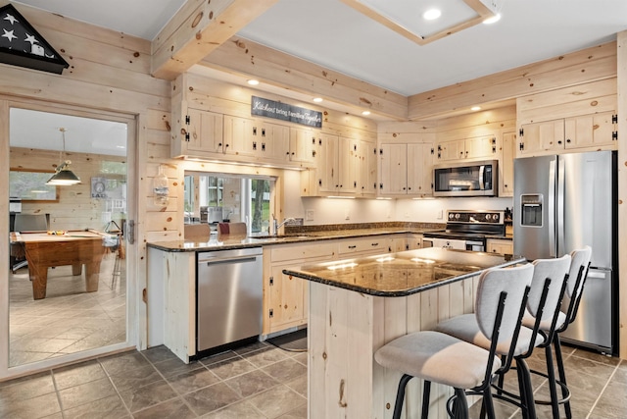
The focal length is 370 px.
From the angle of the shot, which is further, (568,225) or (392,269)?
(568,225)

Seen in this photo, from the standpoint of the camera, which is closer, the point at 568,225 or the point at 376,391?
the point at 376,391

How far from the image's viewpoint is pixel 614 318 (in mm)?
3164

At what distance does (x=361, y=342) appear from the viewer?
168 centimetres

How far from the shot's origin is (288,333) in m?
3.67

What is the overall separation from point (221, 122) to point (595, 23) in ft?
10.8

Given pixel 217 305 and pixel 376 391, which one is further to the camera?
pixel 217 305

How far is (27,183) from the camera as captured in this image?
282 cm

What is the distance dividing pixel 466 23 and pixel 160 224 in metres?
2.94

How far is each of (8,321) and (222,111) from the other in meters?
2.39

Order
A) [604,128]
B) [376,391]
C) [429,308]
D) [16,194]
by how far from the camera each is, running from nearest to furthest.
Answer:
[376,391] < [429,308] < [16,194] < [604,128]

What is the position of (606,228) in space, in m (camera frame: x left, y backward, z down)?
(-2.54, -3.16, 0.16)

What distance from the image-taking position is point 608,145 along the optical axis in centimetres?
328

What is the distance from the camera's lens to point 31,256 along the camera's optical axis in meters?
2.86

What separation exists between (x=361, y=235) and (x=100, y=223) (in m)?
2.69

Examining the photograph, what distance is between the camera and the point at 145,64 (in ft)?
10.7

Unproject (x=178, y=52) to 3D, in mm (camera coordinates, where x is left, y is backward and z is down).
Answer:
(1036, -2809, -1205)

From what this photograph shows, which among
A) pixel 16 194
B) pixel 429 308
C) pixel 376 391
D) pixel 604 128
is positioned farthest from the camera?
pixel 604 128

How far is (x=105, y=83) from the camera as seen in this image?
3.05 m

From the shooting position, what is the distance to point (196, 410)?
2.27 metres

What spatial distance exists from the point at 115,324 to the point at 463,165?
170 inches

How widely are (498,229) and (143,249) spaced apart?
3972 mm

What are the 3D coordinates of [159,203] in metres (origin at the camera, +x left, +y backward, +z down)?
(1.42, -3.36, -0.05)
